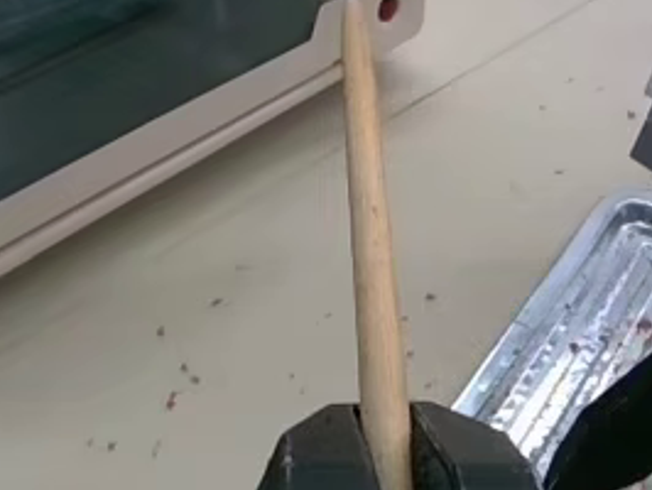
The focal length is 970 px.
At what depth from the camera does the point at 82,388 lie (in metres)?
0.342

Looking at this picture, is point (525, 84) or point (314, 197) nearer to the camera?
point (314, 197)

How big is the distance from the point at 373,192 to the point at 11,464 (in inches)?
9.08

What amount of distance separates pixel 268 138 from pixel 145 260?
101mm

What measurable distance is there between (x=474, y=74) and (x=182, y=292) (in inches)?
8.24

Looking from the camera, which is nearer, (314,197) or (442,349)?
(442,349)

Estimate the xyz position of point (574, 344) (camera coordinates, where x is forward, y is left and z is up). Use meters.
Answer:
(0.335, -0.086, -0.035)

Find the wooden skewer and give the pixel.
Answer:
[371,278]

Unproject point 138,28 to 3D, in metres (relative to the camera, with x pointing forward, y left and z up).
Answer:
(0.365, 0.069, 0.078)

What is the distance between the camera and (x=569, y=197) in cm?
41.9

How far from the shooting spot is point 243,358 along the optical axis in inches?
13.73

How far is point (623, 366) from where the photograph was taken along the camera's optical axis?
1.074ft

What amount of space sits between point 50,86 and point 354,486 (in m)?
0.302

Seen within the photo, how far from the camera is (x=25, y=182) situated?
0.351 meters

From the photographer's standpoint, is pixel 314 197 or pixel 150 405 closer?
pixel 150 405

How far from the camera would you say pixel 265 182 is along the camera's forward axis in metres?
0.440

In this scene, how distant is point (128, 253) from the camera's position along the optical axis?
40.3 cm

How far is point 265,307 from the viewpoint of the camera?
37.1 cm
